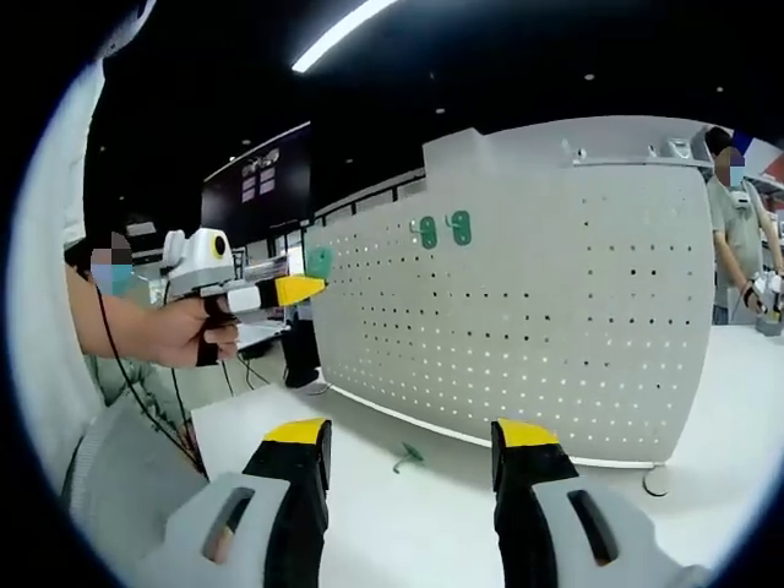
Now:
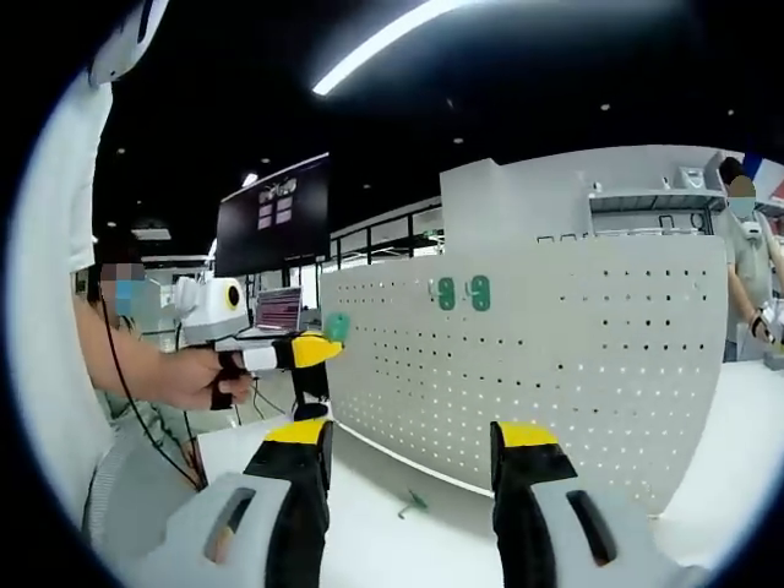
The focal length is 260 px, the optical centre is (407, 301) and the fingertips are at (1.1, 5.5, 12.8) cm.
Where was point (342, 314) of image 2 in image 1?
[324, 252]
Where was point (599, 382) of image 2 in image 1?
[588, 328]
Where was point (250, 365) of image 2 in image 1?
[234, 307]
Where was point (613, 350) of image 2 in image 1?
[600, 299]
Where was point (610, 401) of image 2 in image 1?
[601, 352]
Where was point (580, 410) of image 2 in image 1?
[570, 363]
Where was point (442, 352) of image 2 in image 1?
[428, 292]
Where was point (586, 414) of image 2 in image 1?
[576, 367]
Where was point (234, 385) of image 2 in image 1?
[220, 334]
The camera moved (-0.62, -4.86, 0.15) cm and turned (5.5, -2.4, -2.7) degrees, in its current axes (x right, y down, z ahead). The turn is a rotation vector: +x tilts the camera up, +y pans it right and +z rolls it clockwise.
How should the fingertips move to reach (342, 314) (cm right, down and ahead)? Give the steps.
Same point in image 1: (324, 252)
Lens distortion: too large to triangulate
Depth: about 25.1 cm
Right of the camera = (x - centre x) * depth / focal length = (342 - 407) * 25.1 / 260 = -6.3 cm
Down from the camera = (y - centre y) * depth / focal length = (314 - 301) * 25.1 / 260 = 1.3 cm
Offset = (right, down, depth) - fingertips = (-6.3, 1.3, 25.1) - (1.1, 5.5, 12.8) = (-7.4, -4.2, 12.3) cm
Would the fingertips close on that exact spot? no
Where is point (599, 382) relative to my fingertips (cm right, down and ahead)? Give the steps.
Same point in image 1: (588, 328)
Lens distortion: too large to triangulate
Depth: about 21.9 cm
Right of the camera: about 21.3 cm
Down from the camera: about 9.0 cm
Offset = (right, down, depth) - fingertips = (21.3, 9.0, 21.9) - (1.1, 5.5, 12.8) = (20.2, 3.5, 9.1) cm
Would the fingertips close on that exact spot? no
